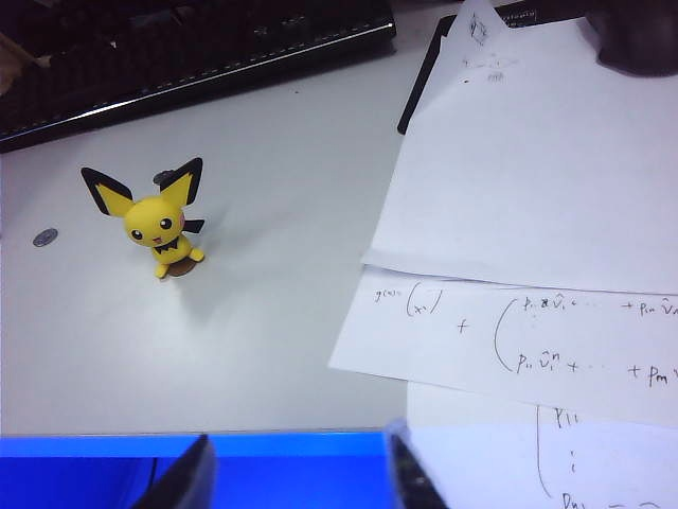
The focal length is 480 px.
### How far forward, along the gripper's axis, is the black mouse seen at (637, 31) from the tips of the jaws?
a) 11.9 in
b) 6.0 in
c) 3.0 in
a

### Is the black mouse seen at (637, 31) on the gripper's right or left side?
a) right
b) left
a

